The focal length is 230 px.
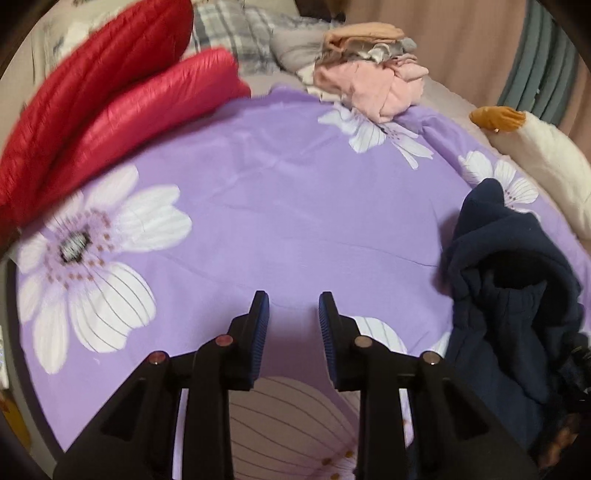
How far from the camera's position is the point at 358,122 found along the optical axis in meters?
0.334

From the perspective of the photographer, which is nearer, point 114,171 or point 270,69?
point 114,171

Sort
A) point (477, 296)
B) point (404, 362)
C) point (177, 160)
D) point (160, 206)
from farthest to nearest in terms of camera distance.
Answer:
point (177, 160) > point (160, 206) > point (477, 296) > point (404, 362)

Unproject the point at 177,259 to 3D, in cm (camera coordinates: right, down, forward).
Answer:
(-9.2, 1.1, 15.9)

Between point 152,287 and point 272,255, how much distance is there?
96 millimetres

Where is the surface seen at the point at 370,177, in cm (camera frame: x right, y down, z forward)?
(8.7, -7.9, 24.8)

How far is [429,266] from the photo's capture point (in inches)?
7.18

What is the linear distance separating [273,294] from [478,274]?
177mm

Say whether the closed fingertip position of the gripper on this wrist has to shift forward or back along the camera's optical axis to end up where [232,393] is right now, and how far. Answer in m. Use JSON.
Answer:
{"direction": "back", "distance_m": 0.022}

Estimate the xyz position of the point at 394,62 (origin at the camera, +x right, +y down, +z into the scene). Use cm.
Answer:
(20.9, -38.8, 32.9)

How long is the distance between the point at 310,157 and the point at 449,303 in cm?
21.7

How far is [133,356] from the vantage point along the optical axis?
108 millimetres

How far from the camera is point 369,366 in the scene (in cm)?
6.4

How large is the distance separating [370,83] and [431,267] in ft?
1.221

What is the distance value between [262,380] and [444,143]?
481mm

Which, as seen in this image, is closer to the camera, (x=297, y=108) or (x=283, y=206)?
(x=283, y=206)

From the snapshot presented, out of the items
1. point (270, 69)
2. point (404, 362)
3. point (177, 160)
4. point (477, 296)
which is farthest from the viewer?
point (270, 69)

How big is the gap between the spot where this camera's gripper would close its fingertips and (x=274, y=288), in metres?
0.029

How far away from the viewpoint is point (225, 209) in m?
0.195

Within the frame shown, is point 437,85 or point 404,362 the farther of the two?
point 437,85

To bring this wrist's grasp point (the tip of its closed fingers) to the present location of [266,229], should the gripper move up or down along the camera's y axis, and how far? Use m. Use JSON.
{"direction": "up", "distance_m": 0.048}

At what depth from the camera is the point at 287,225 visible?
0.629 feet

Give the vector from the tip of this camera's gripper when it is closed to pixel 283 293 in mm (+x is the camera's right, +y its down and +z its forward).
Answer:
(-8, -1, 23)

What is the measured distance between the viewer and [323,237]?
18.8 centimetres

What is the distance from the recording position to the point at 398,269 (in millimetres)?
177

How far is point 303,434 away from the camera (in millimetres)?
96

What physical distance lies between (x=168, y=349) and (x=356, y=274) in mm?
146
